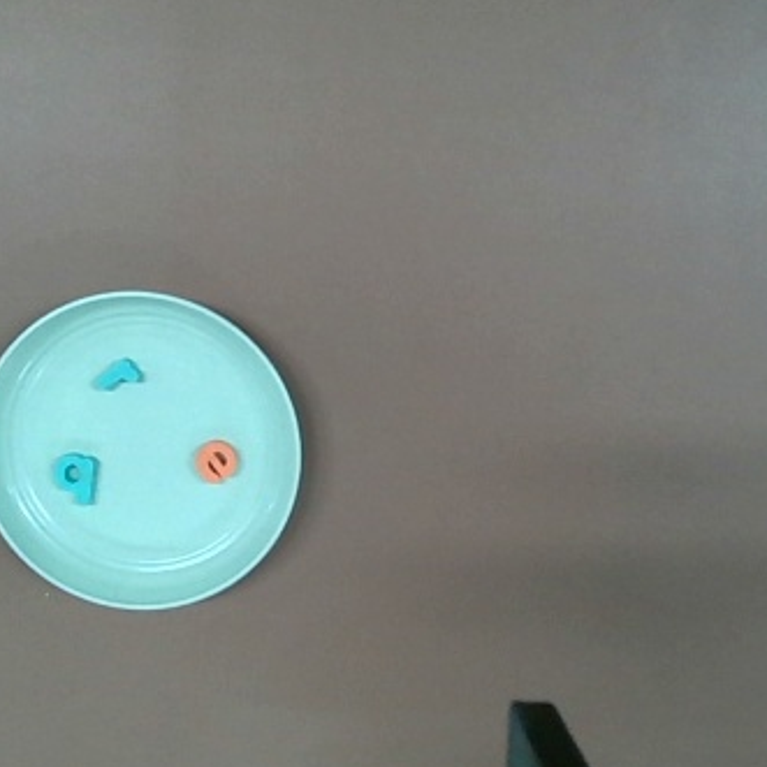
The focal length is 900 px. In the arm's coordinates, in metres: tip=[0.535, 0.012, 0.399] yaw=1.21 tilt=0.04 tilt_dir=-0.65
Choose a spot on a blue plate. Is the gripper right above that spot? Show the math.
Blue plate: pixel (107, 397)
Spot straight below the gripper: (296, 389)
Offset right in the picture ≈ -0.117 m
Offset up in the picture ≈ -0.002 m
Picture right, in the arm's axes = (cos(yaw), sin(yaw)) = (cos(1.21), sin(1.21)) = (0.353, 0.936)
Picture up, in the arm's axes = (-sin(yaw), cos(yaw)) = (-0.936, 0.353)
Move = offset right × picture right + offset up × picture up = -0.117 × (0.353, 0.936) + (-0.002) × (-0.936, 0.353) = (-0.039, -0.110) m
Goal = tip + move = (0.535, 0.012) + (-0.039, -0.110) = (0.496, -0.098) m
Distance to move = √((-0.039)² + (-0.110)²) = 0.117 m
Lined up (within 0.02 m)? 0.117 ≥ 0.02, so no
